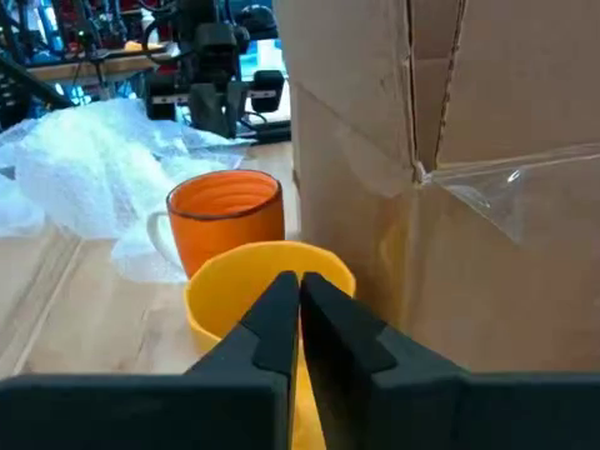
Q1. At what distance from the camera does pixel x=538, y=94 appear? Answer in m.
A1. I'd estimate 0.140 m.

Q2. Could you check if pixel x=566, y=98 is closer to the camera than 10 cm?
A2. No

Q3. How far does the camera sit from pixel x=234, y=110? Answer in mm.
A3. The depth is 529 mm.

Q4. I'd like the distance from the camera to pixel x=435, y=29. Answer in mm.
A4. Somewhere near 131 mm.

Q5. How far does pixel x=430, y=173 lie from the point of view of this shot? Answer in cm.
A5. That's 15.2 cm.

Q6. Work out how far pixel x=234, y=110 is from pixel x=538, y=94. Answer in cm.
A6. The distance is about 43.6 cm.

